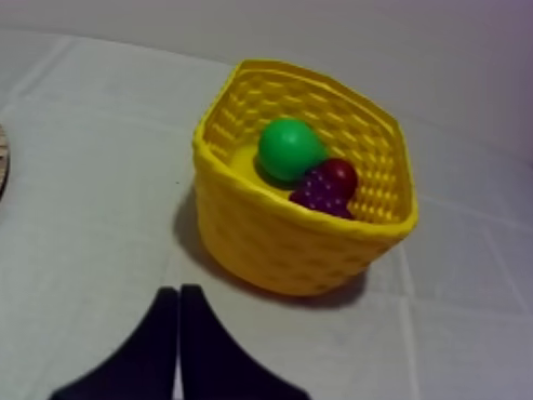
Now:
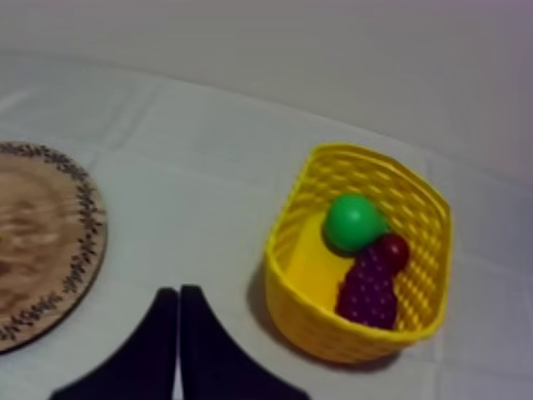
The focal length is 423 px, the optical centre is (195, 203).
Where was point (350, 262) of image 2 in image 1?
[291, 191]
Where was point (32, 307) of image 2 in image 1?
out of view
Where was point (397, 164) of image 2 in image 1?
[332, 83]
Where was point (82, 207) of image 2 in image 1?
out of view
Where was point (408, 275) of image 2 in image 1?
[359, 200]
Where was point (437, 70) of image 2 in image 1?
[363, 18]
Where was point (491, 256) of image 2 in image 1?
[442, 196]
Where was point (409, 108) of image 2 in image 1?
[336, 59]
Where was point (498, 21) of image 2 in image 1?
out of view
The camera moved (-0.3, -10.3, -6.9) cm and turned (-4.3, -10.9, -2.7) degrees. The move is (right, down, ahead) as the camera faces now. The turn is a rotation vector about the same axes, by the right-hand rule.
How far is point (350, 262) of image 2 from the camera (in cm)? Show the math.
Match in image 1: (291, 191)
Lens distortion: too large to triangulate
Estimated depth ≈ 46.7 cm
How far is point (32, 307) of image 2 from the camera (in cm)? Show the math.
Match in image 1: out of view, so can't triangulate
Estimated depth ≈ 39.3 cm
